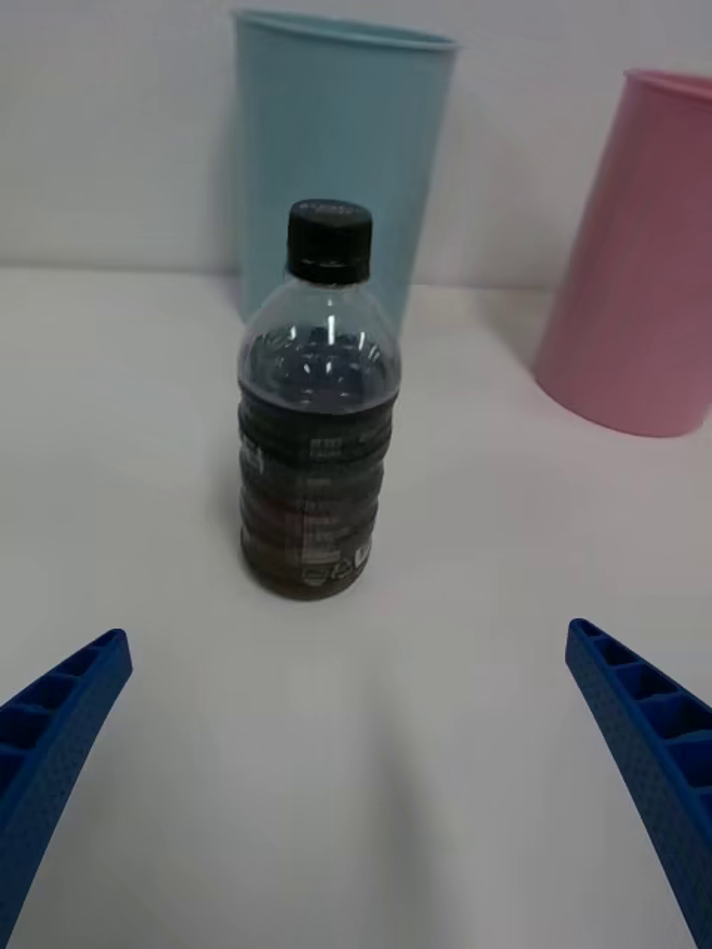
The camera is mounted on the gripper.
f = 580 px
### need width of the PET bottle
0.065 metres

### What is the distance between the camera and the PET bottle?
0.232 metres

